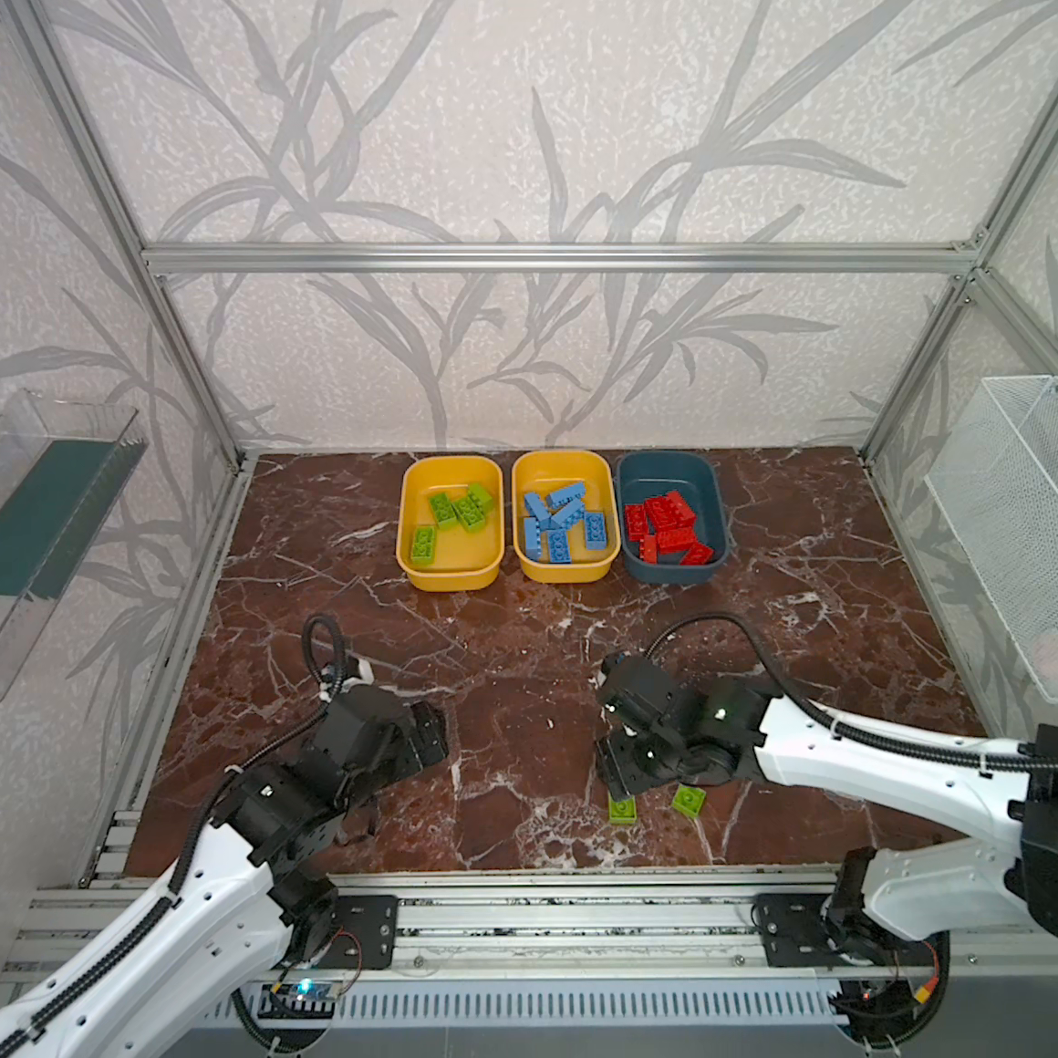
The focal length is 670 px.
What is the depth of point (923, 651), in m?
0.981
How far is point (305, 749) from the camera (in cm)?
60.5
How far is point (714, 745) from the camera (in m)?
0.570
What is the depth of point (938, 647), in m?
0.985
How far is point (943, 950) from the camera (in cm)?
73.5
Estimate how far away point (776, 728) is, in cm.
54.8
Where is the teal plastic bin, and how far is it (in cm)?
(704, 493), 113.7 cm
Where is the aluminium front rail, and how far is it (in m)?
(658, 937), 0.761 m
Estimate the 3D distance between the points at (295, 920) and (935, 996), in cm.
66.2
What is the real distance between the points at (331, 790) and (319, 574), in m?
0.521
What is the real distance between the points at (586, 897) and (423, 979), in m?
0.198
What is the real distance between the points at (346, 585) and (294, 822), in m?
0.536
